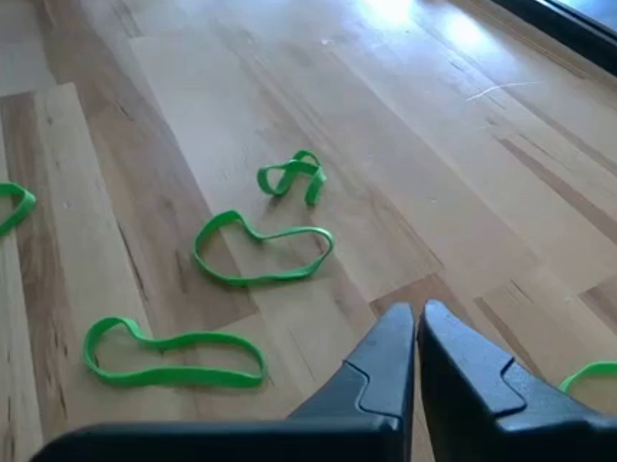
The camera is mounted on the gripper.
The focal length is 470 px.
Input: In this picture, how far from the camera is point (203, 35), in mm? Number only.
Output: 389
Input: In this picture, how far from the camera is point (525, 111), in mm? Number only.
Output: 306
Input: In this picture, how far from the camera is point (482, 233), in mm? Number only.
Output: 233
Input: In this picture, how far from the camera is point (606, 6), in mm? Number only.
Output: 2441
